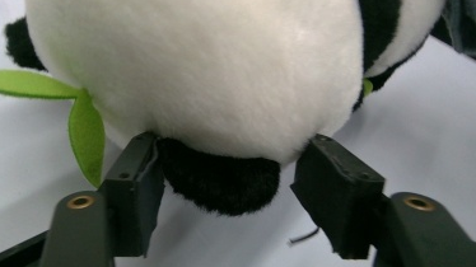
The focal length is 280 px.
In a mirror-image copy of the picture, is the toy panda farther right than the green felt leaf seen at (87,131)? no
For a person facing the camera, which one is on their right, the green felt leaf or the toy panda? the green felt leaf
